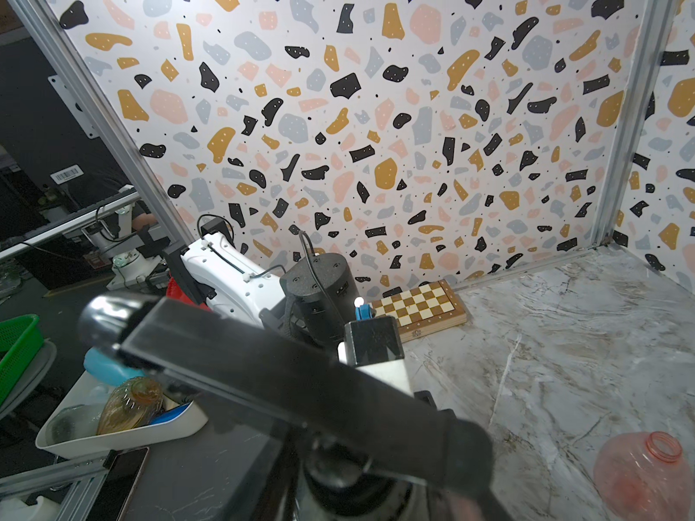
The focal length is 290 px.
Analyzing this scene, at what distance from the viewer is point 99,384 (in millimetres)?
709

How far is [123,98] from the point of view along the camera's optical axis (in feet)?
1.799

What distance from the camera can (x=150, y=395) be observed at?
637mm

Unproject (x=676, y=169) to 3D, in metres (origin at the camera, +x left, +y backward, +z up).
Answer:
(-0.661, -0.552, 0.169)

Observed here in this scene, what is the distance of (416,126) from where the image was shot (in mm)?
613

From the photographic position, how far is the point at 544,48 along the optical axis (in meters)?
0.548

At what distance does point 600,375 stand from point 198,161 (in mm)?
854

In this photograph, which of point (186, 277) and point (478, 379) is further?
point (478, 379)

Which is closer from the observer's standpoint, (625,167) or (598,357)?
(598,357)

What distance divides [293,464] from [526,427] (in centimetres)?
53.5

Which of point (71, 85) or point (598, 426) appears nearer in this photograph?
point (598, 426)

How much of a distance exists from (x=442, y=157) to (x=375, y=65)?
0.745ft

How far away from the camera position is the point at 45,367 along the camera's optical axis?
1.074 metres

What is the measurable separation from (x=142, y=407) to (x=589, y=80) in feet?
3.622

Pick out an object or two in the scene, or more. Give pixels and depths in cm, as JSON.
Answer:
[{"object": "pink bottle", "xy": [640, 478], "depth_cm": 32.4}, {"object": "chessboard", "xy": [419, 307], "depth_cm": 69.1}]

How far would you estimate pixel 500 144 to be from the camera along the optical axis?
2.099ft

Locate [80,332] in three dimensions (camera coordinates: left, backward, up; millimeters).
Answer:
(63, -73, -16)

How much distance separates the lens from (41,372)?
1.058m
